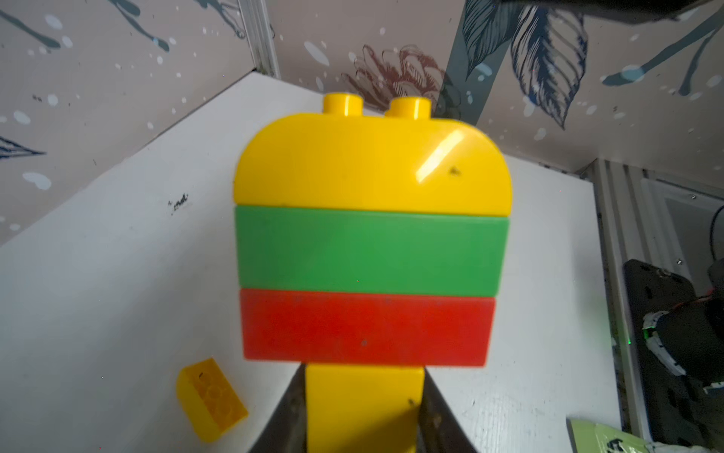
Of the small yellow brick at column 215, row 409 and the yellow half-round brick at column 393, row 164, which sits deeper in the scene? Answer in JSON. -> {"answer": "small yellow brick"}
